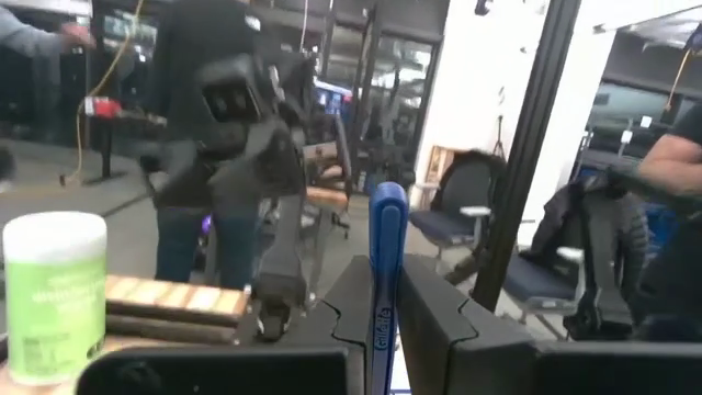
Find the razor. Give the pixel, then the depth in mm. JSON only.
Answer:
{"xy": [386, 273], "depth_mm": 95}

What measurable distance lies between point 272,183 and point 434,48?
4.668 meters

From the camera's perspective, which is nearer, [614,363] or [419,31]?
[614,363]

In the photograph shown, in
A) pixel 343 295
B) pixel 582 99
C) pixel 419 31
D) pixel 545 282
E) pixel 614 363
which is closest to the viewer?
pixel 614 363

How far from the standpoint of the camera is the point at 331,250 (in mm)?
3204

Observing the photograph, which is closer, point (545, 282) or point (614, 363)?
point (614, 363)

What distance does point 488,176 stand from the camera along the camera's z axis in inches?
106.02

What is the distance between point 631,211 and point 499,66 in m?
3.029

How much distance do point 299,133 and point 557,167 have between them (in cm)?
440.7

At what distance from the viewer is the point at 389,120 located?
15.060 ft

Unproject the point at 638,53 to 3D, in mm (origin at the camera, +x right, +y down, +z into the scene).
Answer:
(3545, -1831, 4359)

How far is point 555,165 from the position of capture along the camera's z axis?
13.121 feet

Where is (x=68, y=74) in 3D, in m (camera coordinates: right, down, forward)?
(-3.143, -1.398, 3.877)

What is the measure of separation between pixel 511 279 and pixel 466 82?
3.050 metres

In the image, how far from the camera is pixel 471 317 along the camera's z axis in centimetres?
6.6

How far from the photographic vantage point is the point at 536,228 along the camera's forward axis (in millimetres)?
2249

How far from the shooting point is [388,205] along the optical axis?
9.0 cm

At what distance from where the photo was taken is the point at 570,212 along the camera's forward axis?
2.025m
